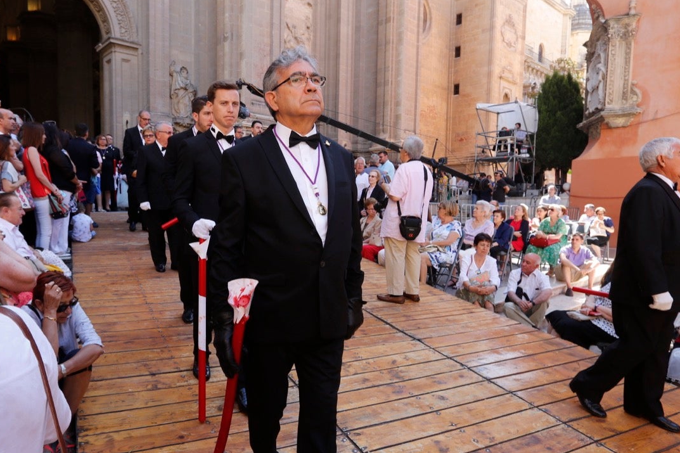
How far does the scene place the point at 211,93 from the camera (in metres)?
4.48

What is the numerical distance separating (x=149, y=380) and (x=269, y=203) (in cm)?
241

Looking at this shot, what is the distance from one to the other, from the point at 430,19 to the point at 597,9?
16702mm

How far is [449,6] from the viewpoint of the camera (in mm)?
33125

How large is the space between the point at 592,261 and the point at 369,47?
17245 mm

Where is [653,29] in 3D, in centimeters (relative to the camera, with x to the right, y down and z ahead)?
(803, -505, 1512)

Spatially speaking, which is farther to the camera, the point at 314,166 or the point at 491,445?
the point at 491,445

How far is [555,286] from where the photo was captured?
25.0ft

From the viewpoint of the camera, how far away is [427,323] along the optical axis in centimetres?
600

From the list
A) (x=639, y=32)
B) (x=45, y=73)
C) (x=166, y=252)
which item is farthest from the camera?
(x=45, y=73)

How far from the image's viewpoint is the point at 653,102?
49.6 feet

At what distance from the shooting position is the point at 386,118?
23.7 meters

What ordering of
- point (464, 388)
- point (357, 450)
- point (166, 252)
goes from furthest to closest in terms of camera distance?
1. point (166, 252)
2. point (464, 388)
3. point (357, 450)

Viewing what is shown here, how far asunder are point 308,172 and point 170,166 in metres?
3.07

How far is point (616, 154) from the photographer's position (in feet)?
51.2

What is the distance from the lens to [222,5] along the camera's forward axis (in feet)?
57.2

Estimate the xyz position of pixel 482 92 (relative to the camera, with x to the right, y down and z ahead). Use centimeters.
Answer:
(790, -748, 3167)

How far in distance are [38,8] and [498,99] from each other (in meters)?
23.7

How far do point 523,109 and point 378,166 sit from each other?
596 inches

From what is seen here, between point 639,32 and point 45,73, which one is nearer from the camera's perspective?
point 639,32

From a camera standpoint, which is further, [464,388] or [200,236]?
[464,388]

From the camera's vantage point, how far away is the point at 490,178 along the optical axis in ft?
97.9

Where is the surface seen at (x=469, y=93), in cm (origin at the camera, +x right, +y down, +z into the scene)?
(737, -760, 3240)
